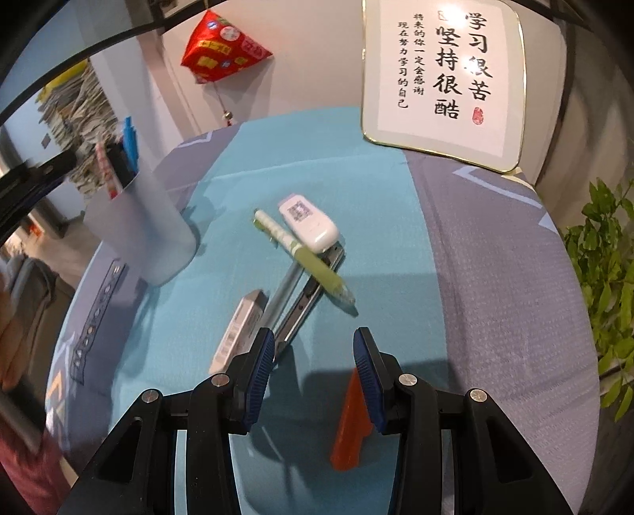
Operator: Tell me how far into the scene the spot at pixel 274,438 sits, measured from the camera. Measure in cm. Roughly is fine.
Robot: Approximately 11 centimeters
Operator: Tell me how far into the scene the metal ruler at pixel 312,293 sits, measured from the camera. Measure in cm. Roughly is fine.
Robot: Approximately 16 centimeters
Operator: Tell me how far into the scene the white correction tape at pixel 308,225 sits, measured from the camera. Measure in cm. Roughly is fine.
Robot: Approximately 16 centimeters
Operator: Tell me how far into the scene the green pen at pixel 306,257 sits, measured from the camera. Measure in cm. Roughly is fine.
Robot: Approximately 16 centimeters
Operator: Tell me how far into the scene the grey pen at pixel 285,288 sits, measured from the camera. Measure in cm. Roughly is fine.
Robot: Approximately 17 centimeters
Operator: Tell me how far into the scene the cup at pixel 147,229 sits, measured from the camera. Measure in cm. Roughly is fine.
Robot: Approximately 15 centimeters
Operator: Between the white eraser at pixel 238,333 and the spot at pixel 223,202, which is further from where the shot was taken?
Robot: The spot at pixel 223,202
